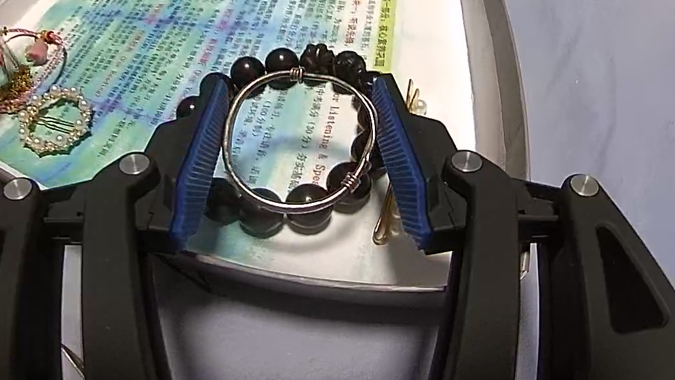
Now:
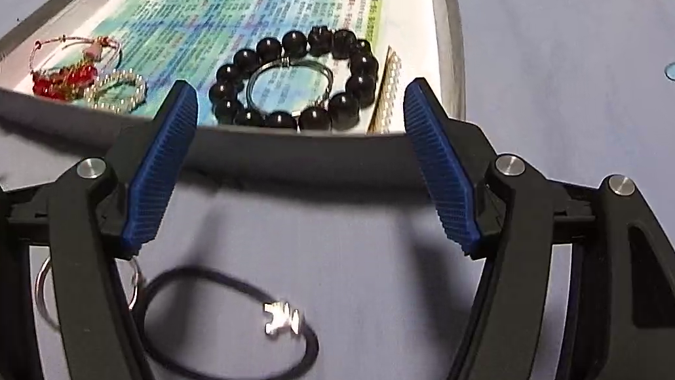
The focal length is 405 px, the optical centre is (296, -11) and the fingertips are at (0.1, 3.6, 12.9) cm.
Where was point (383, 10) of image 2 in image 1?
[397, 16]
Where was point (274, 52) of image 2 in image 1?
[253, 76]
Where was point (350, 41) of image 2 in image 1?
[357, 72]
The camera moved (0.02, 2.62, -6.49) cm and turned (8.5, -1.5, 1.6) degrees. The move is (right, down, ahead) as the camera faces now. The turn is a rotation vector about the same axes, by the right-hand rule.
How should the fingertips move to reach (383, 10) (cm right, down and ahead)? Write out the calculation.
Same point in image 1: (397, 16)
Lens distortion: small
With the camera's turn undone = (397, 16) rotated by (-8.5, 1.5, -1.6) degrees = (412, 75)
Shift in y = 75 − 10 = 65 px
Pixels from centre = 75 − (-11) = 86 px
Depth = (focal length × move down − pixels from centre × move ahead) / shift = (405 × 2.62 − 86 × (-6.49)) / 65 = (1061.1 − (-558.14)) / 65 = 1619.24 / 65 = 24.9 cm
Right of the camera = (x − centre x) × depth / focal length = (383 − 296) × 24.9 / 405 = 5.3 cm
Down from the camera = (y − centre y) × depth / focal length = (10 − (-11)) × 24.9 / 405 = 1.3 cm
Offset = (right, down, depth) − fingertips = (5.3, 1.3, 24.9) − (0.1, 3.6, 12.9) = (5.2, -2.3, 12.0) cm
Between the fingers? no
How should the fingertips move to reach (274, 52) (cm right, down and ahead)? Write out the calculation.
Same point in image 1: (253, 76)
Lens distortion: small
With the camera's turn undone = (253, 76) rotated by (-8.5, 1.5, -1.6) degrees = (265, 142)
Shift in y = 142 − 52 = 90 px
Pixels from centre = 142 − (-11) = 153 px
Depth = (focal length × move down − pixels from centre × move ahead) / shift = (405 × 2.62 − 153 × (-6.49)) / 90 = (1061.1 − (-992.97)) / 90 = 2054.07 / 90 = 22.8 cm
Right of the camera = (x − centre x) × depth / focal length = (274 − 296) × 22.8 / 405 = -1.2 cm
Down from the camera = (y − centre y) × depth / focal length = (52 − (-11)) × 22.8 / 405 = 3.5 cm
Offset = (right, down, depth) − fingertips = (-1.2, 3.5, 22.8) − (0.1, 3.6, 12.9) = (-1.3, -0.1, 9.9) cm
Between the fingers? no
